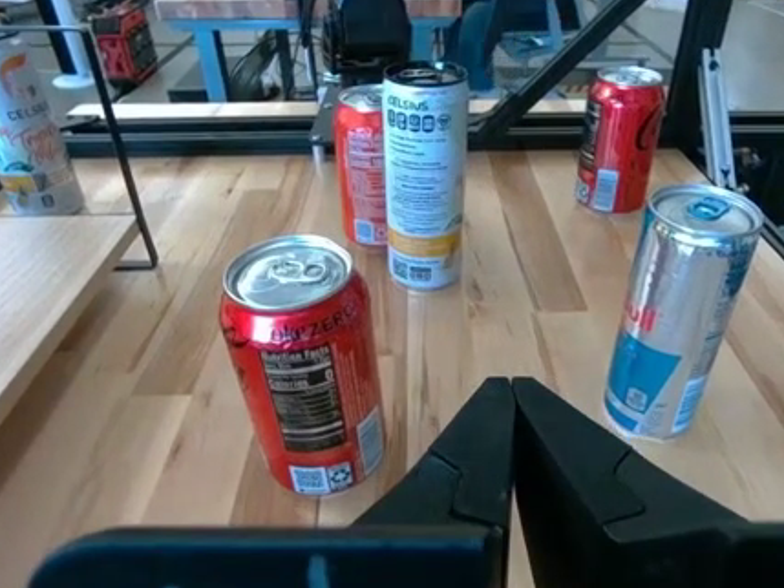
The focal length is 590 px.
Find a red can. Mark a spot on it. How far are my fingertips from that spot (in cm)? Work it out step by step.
Where the fingertips would meet: pixel (513, 406), depth: about 11.0 cm
Red can: pixel (627, 95), depth: about 49.1 cm
Forward = object depth - fingertip depth = 49.1 - 11.0 = 38.1 cm
Right of the fingertips: about 13.0 cm
Down from the fingertips: about -19.1 cm
Distance = sqrt(forward^2 + right^2 + down^2) = sqrt(38.1^2 + 13.0^2 + (-19.1)^2) = 44.6 cm
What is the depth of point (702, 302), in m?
0.282
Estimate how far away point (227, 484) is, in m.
0.312
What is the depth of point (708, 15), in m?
0.613
